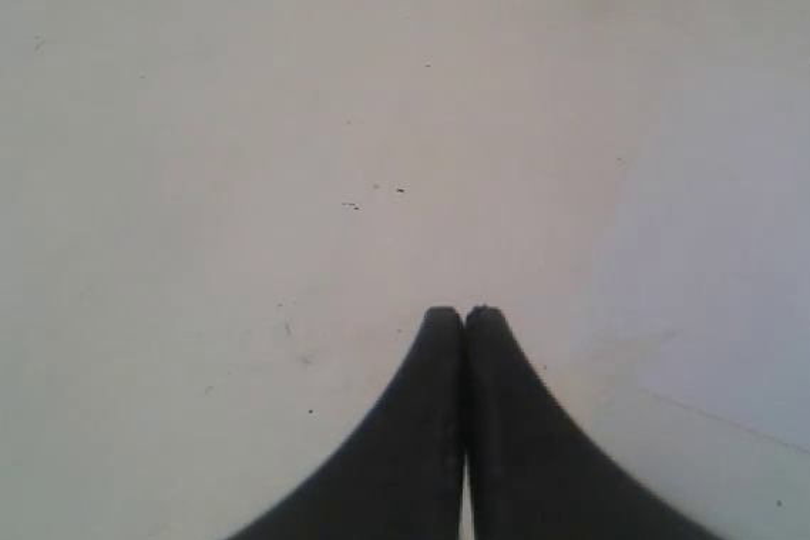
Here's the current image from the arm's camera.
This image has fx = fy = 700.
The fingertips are 129 mm off the work surface.
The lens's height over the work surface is 235 mm.
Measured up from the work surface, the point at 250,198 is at 0 mm.
